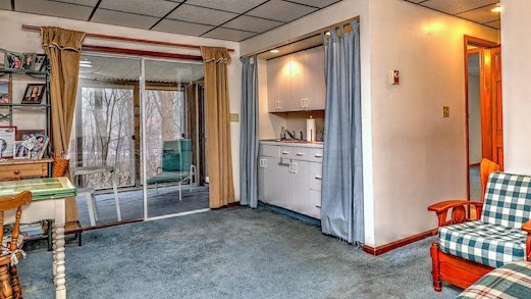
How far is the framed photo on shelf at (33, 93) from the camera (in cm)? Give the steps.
Edges: (21, 103), (46, 84)
Actual size ≈ 33.3 cm
Size in pixels = √((46 − 21)² + (103 − 84)²) = 31 px
Focal length ≈ 370 px
Distance = focal length × actual size / size in pixels = 370 × 33.3 / 31 = 397.5 cm
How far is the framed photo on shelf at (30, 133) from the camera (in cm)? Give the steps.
Edges: (16, 134), (46, 134)
Actual size ≈ 31.8 cm
Size in pixels = 46 − 16 = 30 px
Distance = focal length × actual size / size in pixels = 370 × 31.8 / 30 = 392.2 cm
